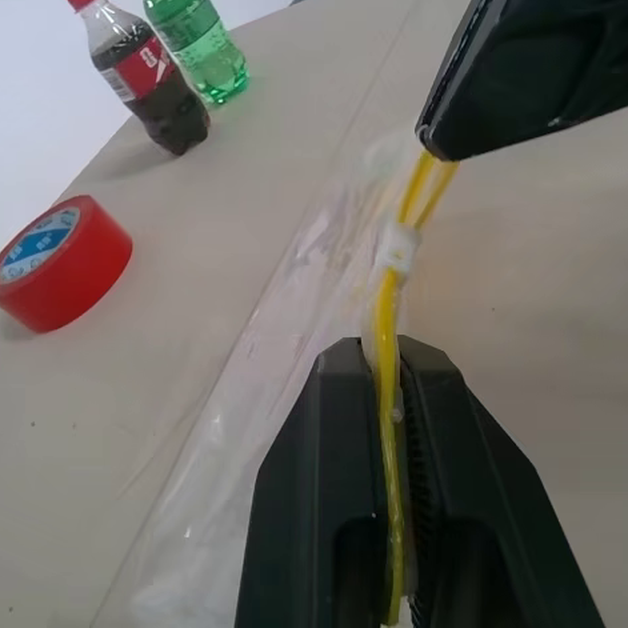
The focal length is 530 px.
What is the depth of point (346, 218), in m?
0.277
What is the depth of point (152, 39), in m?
0.421
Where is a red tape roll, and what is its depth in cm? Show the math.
Position in the image: (59, 267)
Endpoints: (10, 315), (109, 216)
Size in pixels = sqrt((109 - 10)**2 + (315 - 216)**2) = 140 px
True size ~ 10.0 cm
Distance from the camera = focal length * true size / size in pixels = 530 * 10.0 / 140 = 37.9 cm
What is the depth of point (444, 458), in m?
0.063
